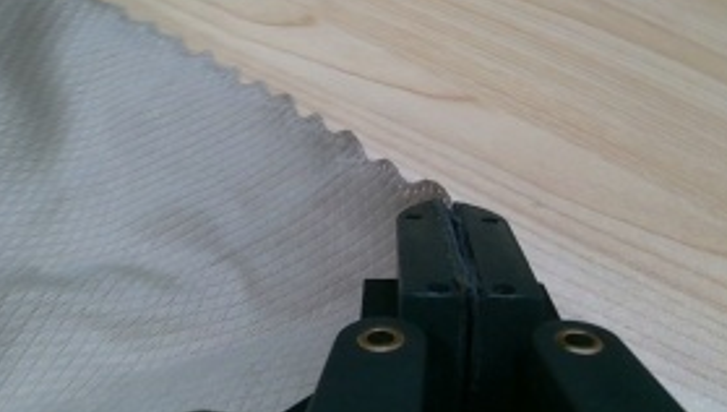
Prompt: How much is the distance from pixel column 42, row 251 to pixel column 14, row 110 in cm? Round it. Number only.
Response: 5

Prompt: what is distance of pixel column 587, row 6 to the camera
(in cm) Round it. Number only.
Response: 21

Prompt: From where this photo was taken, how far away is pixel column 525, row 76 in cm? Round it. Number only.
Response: 19

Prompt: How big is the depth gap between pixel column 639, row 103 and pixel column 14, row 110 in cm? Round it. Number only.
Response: 3

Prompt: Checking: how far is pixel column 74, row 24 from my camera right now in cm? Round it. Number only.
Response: 18

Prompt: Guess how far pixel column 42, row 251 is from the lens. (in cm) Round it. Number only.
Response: 13

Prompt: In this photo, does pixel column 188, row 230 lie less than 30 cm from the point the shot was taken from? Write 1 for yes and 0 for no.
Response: 1

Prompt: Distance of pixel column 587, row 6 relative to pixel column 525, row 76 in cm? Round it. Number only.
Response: 4

